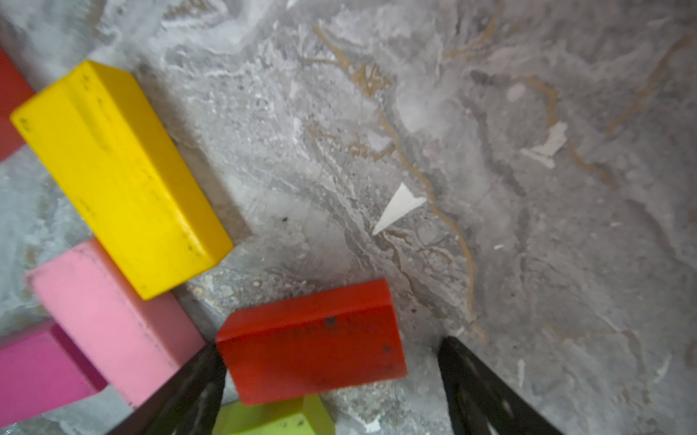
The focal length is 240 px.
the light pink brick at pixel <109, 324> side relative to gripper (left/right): left
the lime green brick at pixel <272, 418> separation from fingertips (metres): 0.032
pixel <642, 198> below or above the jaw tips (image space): above
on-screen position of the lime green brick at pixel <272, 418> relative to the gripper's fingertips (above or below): below
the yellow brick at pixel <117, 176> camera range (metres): 0.069
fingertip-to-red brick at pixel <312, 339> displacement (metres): left: 0.008, up: 0.019 and back: 0.009
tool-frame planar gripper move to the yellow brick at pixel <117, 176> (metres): left: 0.062 and up: 0.066
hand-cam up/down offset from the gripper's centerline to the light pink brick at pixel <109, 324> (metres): up: 0.021
